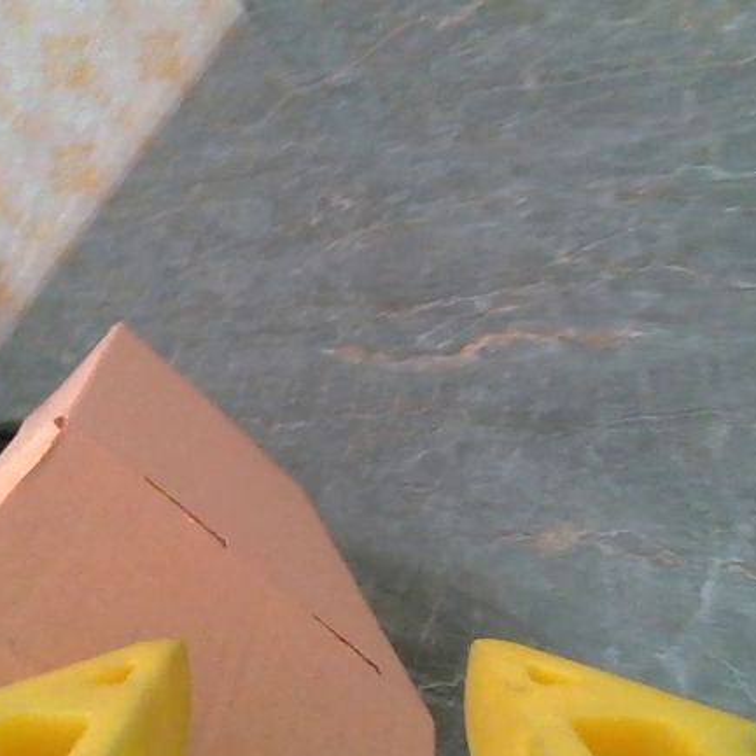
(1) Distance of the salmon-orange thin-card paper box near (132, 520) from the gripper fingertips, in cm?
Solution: 7.9
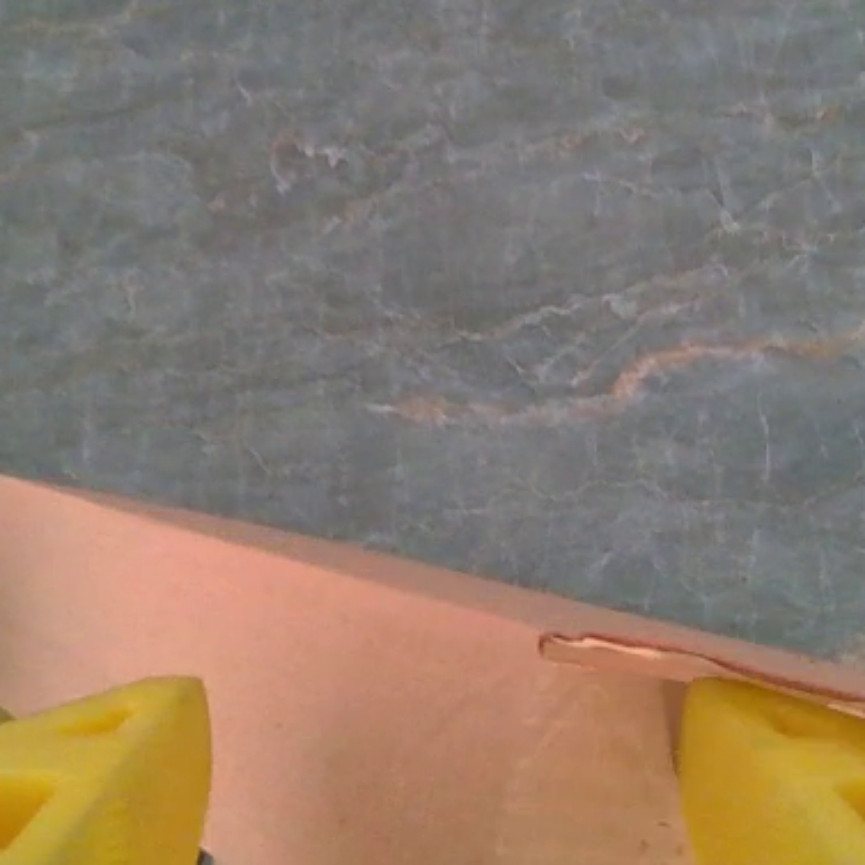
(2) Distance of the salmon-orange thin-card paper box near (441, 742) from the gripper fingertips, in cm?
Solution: 0.4
